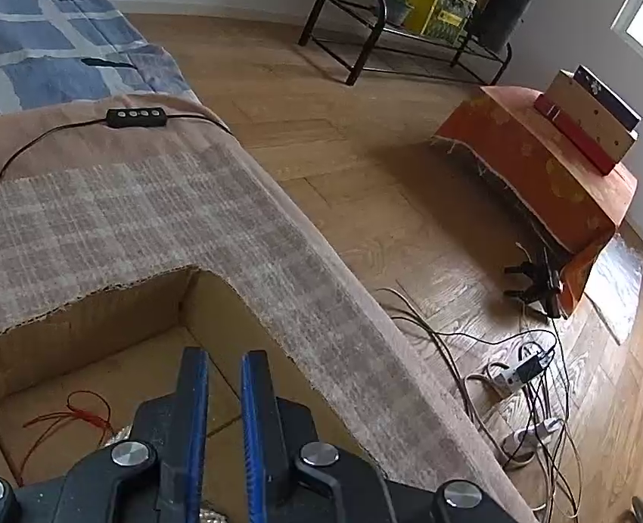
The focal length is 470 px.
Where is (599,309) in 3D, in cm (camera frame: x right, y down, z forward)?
(103.1, 17.7, 148.1)

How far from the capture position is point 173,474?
0.07 meters

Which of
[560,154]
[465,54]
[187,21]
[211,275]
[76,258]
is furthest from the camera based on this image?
[465,54]

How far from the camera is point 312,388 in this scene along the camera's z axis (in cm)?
26.8

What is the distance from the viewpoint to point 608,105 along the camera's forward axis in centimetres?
148.5

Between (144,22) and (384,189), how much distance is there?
40.31 inches

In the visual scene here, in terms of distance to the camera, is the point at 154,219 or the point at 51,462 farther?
the point at 154,219

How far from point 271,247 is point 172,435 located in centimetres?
34.2

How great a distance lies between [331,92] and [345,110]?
0.11 meters

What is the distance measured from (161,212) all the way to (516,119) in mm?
1364

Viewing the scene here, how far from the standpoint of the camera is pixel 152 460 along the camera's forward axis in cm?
7.5

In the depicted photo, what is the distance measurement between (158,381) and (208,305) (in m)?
0.06

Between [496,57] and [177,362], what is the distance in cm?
288.9

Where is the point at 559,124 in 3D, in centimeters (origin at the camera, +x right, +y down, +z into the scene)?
(94.5, -50.2, 158.4)

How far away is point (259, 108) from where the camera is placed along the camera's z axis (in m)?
1.29

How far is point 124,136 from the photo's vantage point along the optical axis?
43.9 cm

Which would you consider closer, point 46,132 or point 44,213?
point 44,213

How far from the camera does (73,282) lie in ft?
1.01

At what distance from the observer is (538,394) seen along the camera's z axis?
3.271 feet

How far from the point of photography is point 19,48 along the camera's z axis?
1.626ft

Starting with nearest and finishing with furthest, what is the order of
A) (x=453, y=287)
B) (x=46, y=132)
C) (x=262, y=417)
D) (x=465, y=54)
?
(x=262, y=417) < (x=46, y=132) < (x=453, y=287) < (x=465, y=54)

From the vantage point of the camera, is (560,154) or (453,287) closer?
(453,287)

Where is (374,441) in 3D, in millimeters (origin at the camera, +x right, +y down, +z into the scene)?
(45, 137, 339)
